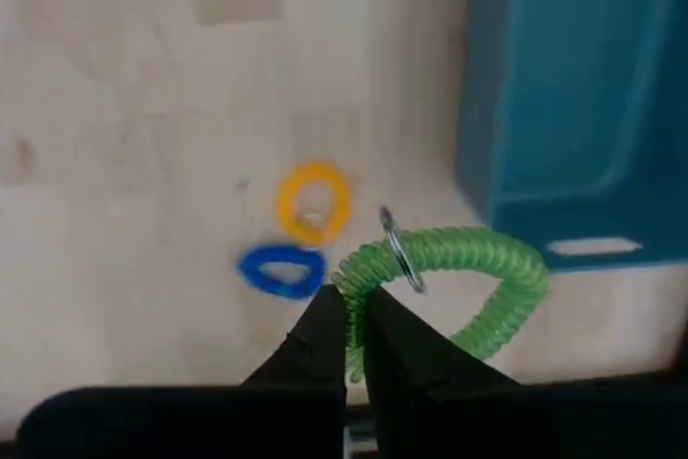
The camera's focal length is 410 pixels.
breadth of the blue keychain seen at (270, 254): 0.034 meters.
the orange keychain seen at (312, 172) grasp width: 0.051 meters.
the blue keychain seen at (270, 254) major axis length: 0.056 meters.
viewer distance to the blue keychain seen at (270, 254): 0.267 meters.
